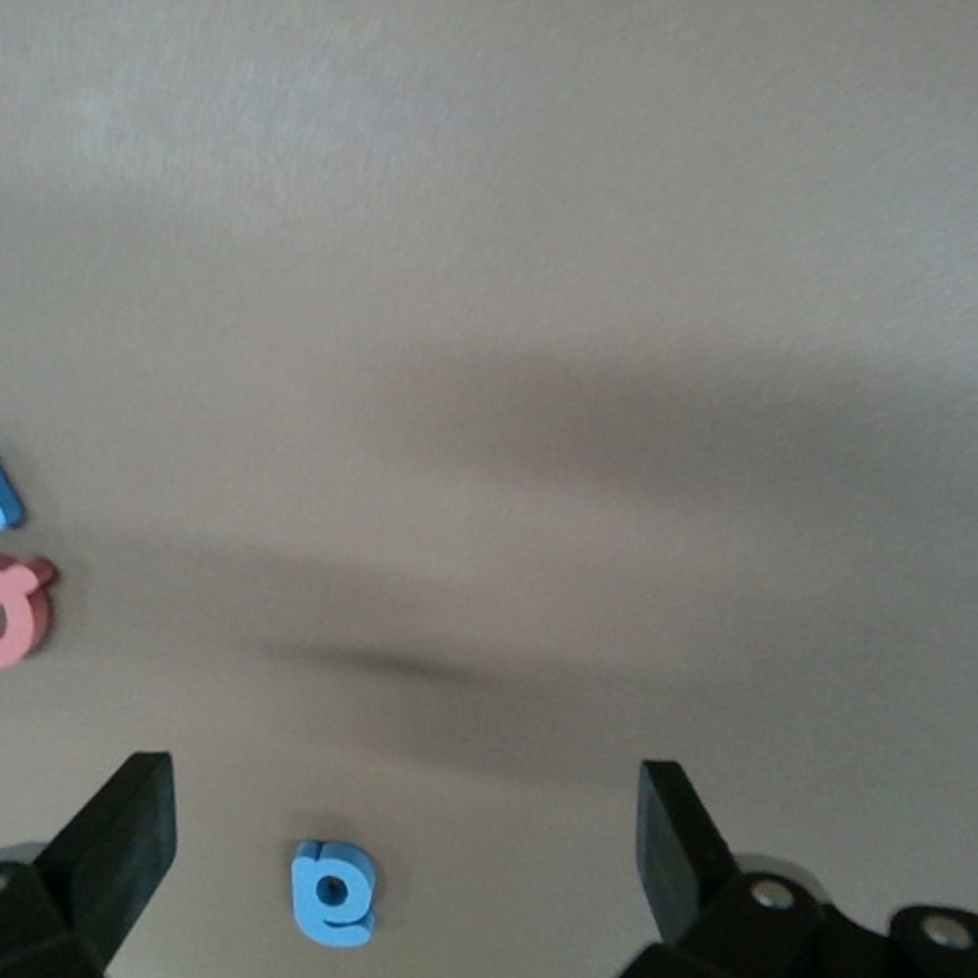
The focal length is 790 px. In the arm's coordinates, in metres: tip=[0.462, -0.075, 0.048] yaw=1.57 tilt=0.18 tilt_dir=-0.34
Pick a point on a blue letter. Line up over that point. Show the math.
Blue letter: at (333, 895)
Going straight down, the gripper lands at: (431, 671)
Offset right in the picture: about -0.032 m
Offset up in the picture: about -0.076 m
Picture right, in the arm's axes = (cos(yaw), sin(yaw)) = (cos(1.57), sin(1.57)) = (0.001, 1.000)
Picture up, in the arm's axes = (-sin(yaw), cos(yaw)) = (-1.000, 0.001)
Move = offset right * picture right + offset up * picture up = -0.032 * (0.001, 1.000) + (-0.076) * (-1.000, 0.001) = (0.076, -0.032) m
Goal = tip + move = (0.462, -0.075) + (0.076, -0.032) = (0.538, -0.107) m
Distance to move = sqrt(0.076^2 + (-0.032)^2) = 0.082 m
Lined up to begin with (within 0.02 m)? 0.082 >= 0.02, so no
